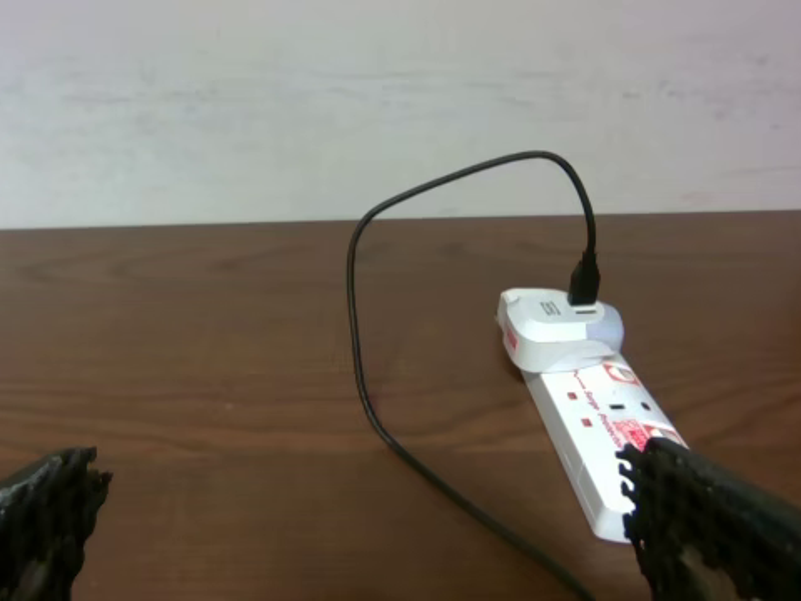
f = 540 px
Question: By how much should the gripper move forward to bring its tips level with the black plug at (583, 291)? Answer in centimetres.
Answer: 24.1 centimetres

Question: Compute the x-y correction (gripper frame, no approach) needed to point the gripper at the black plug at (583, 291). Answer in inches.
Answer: 5.7 inches to the right; 2.6 inches down

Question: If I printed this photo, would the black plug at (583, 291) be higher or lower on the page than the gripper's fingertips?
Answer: higher

